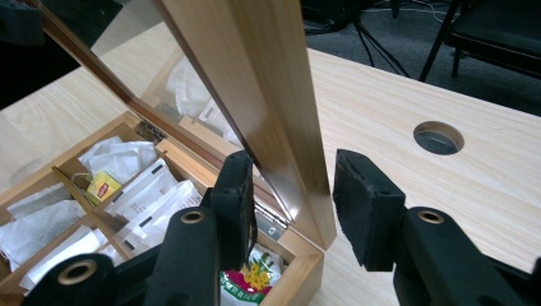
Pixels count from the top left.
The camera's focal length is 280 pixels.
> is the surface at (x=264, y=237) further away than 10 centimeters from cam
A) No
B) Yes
B)
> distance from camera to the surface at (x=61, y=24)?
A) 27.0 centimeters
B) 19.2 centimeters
B)
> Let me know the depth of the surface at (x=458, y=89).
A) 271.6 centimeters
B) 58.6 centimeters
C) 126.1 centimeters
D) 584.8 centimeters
C)
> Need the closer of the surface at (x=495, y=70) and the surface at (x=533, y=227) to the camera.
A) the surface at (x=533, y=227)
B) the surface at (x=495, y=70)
A)
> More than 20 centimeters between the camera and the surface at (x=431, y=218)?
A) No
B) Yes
A)
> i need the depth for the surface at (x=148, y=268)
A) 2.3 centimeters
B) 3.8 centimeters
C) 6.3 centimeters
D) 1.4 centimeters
C)
